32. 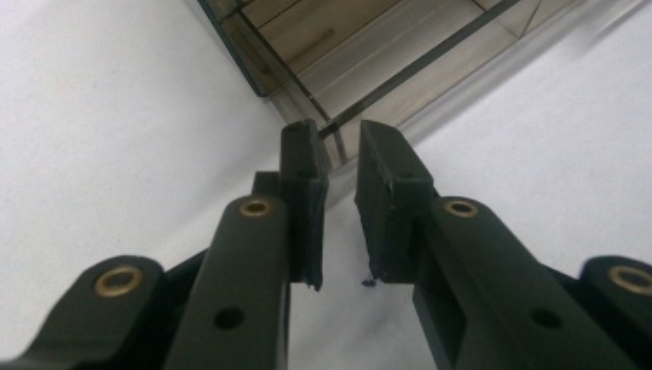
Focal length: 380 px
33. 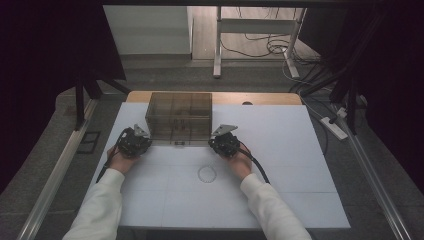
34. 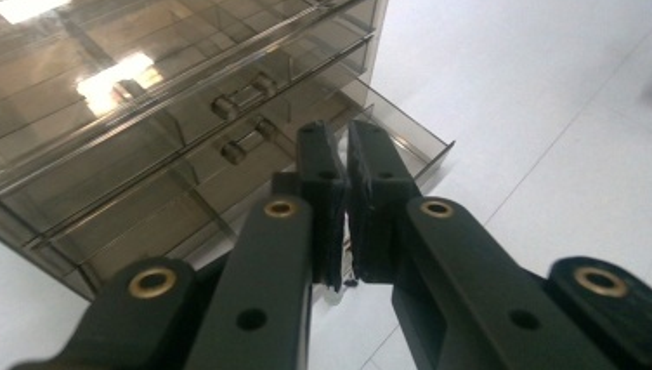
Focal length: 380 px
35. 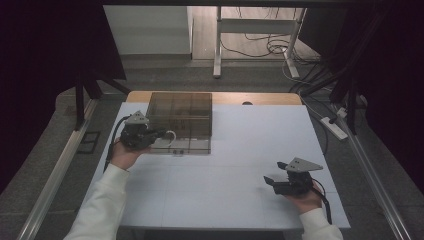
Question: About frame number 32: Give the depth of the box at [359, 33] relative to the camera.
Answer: 14.1cm

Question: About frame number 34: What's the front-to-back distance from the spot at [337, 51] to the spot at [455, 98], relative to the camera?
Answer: 9.0cm

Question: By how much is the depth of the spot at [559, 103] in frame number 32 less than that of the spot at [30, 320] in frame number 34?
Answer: 7.7cm

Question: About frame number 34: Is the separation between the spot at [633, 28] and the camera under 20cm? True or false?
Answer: False

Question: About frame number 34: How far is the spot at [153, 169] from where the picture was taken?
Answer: 17.7cm

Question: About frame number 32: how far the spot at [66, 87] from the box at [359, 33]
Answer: 12.5cm

